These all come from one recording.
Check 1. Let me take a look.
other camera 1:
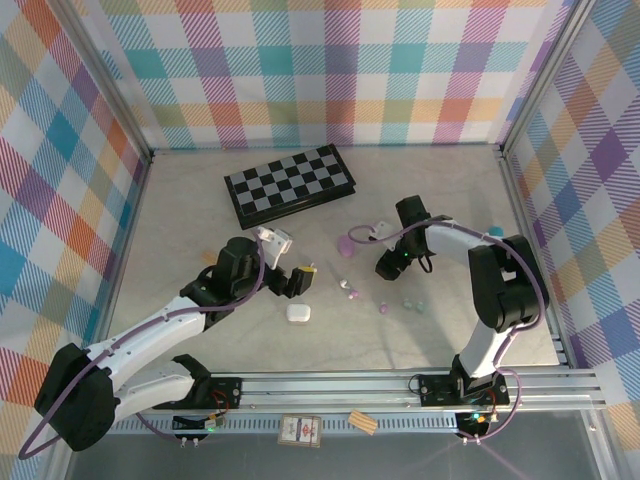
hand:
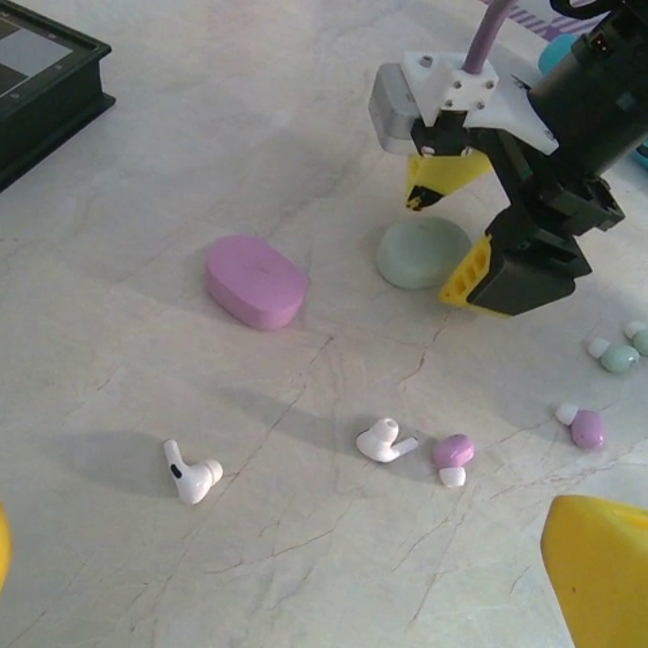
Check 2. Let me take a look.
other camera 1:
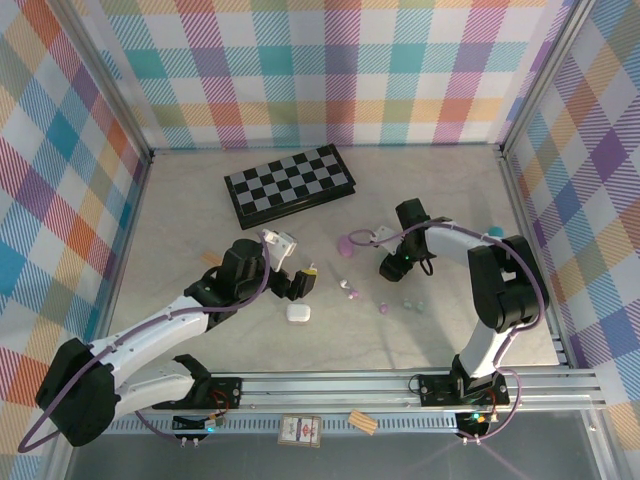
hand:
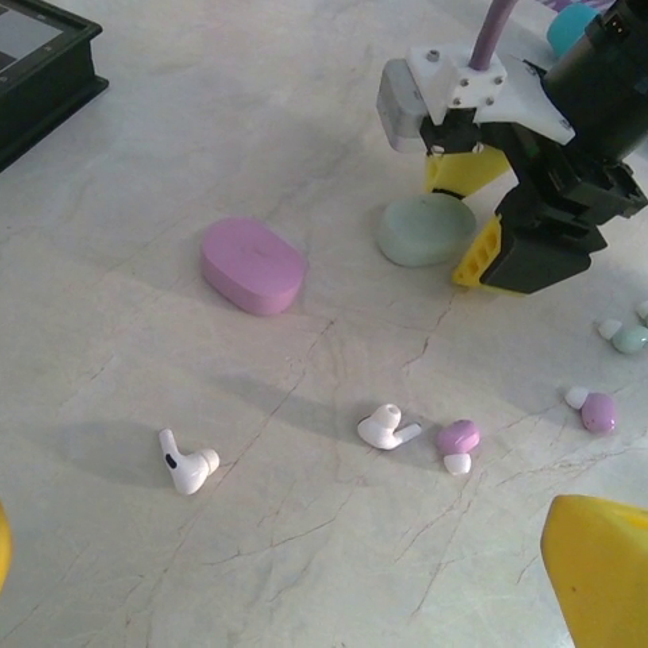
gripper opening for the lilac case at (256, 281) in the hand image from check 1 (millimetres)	60
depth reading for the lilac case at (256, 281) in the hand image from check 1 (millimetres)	286
